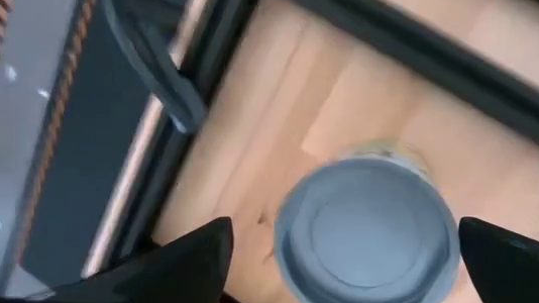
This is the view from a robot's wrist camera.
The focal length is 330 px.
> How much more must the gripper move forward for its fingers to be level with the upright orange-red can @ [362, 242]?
0.4 in
